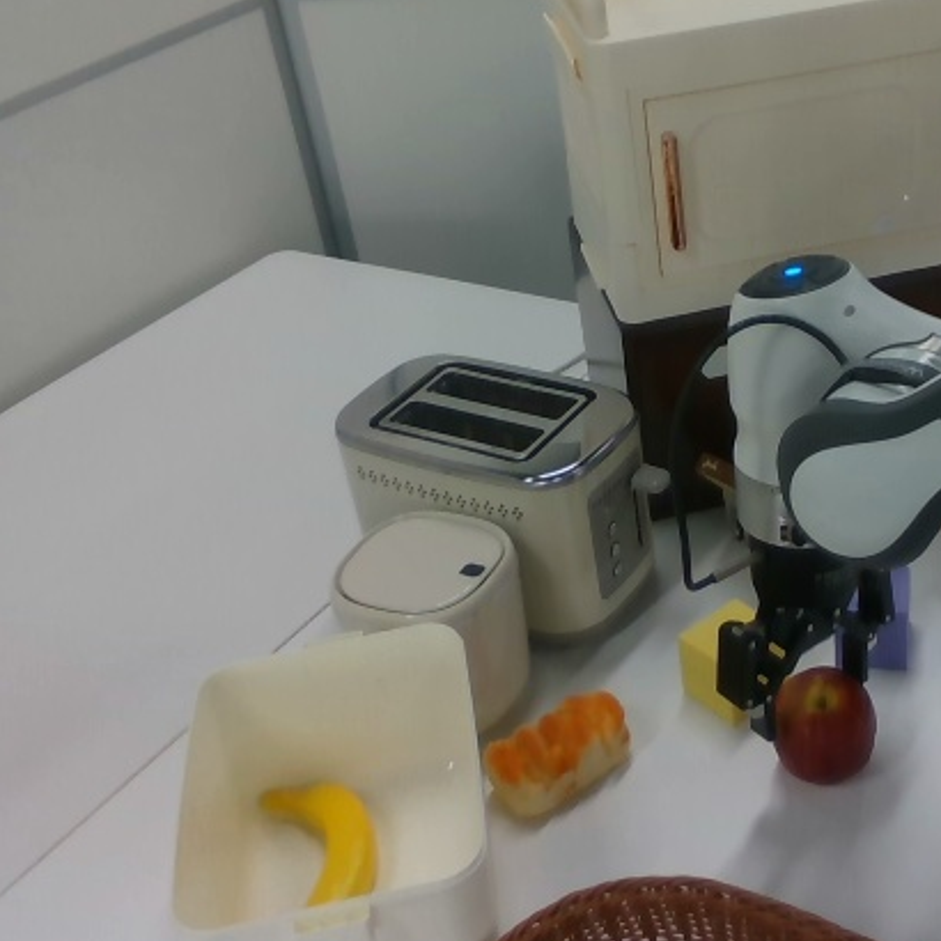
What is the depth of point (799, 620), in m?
0.960
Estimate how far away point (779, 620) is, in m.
0.947
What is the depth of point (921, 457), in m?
0.724
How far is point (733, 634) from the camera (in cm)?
94.1
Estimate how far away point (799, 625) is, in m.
0.960
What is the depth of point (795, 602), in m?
0.932
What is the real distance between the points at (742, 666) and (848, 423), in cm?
25.8
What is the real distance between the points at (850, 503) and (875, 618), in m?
0.302
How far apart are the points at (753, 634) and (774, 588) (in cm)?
3.6
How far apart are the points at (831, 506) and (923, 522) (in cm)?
4.9
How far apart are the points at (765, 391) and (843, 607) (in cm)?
20.2
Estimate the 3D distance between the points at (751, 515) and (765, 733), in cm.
17.9
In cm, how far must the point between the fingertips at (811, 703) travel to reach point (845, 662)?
4.4
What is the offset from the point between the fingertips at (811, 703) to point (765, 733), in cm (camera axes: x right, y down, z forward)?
-3.6, 1.4, -3.5
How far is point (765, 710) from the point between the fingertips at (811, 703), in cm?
5.8
